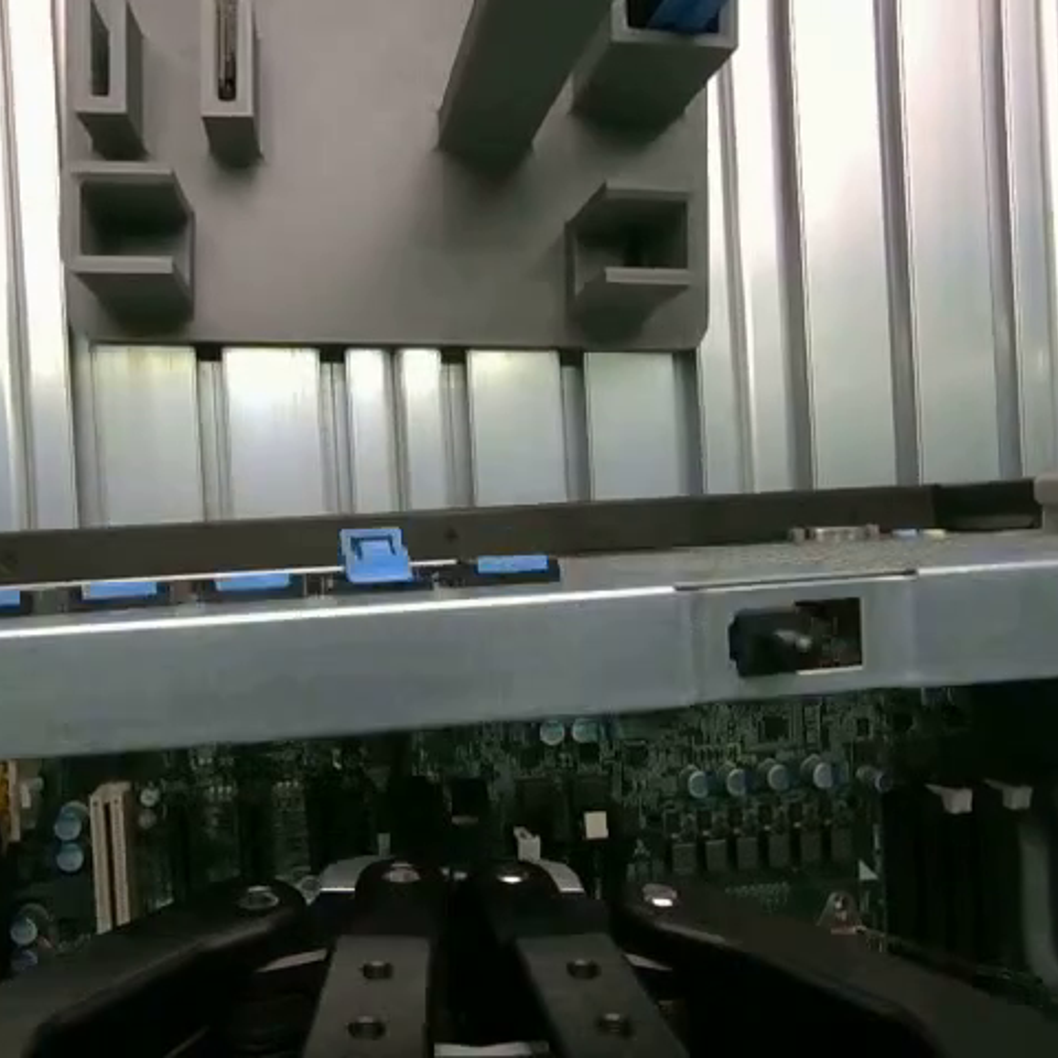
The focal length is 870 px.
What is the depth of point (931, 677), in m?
0.12
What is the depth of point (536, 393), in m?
0.29
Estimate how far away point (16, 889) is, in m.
0.26
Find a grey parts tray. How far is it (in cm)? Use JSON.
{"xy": [355, 225], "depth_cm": 28.2}
